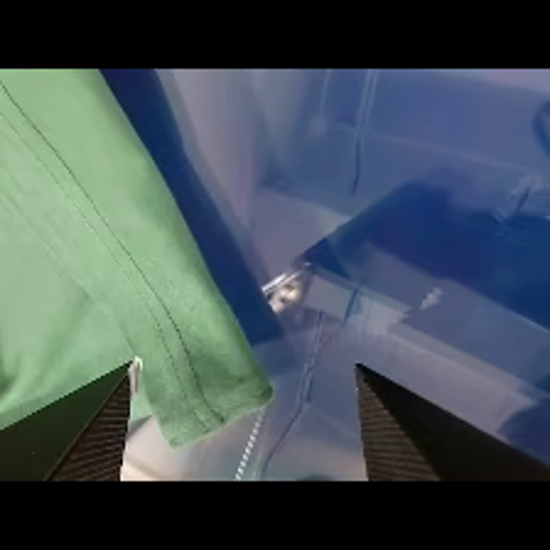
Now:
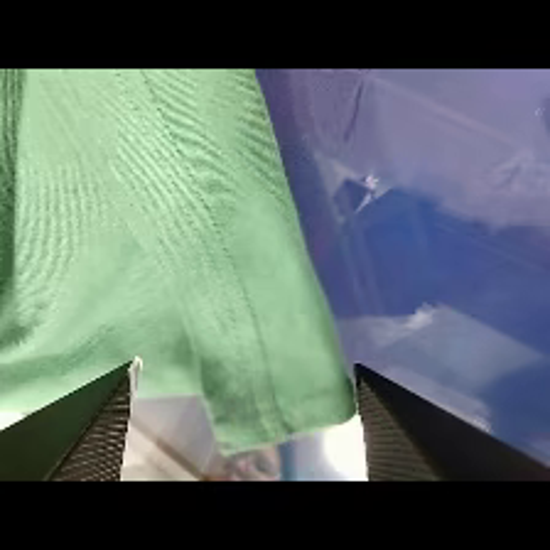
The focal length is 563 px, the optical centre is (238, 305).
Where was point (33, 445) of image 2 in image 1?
on the gripper
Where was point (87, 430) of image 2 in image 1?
on the gripper
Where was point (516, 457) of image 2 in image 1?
on the gripper
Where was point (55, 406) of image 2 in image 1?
on the gripper
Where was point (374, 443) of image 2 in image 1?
on the gripper
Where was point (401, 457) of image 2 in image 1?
on the gripper
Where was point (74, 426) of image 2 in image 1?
on the gripper
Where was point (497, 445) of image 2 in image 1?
on the gripper
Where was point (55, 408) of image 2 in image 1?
on the gripper
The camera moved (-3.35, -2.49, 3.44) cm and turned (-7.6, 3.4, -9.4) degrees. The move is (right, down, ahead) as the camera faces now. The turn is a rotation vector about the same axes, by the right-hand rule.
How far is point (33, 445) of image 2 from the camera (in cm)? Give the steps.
Match in image 1: it moves with the camera, so can't triangulate
Estimated depth ≈ 13.4 cm
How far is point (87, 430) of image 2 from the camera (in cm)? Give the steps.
Match in image 1: it moves with the camera, so can't triangulate
Estimated depth ≈ 15.4 cm
